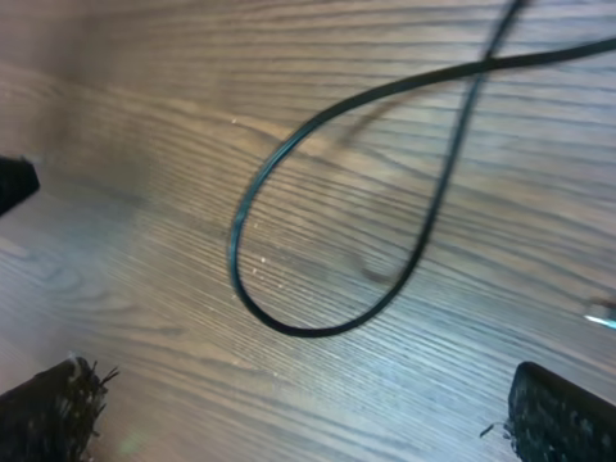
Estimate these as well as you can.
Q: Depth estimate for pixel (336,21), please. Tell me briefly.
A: About 213 mm from the camera.
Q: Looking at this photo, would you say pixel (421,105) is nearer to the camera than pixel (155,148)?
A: yes
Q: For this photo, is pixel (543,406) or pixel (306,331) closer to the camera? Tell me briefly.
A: Pixel (543,406) is in front.
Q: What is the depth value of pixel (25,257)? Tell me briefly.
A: Maybe 390 mm.
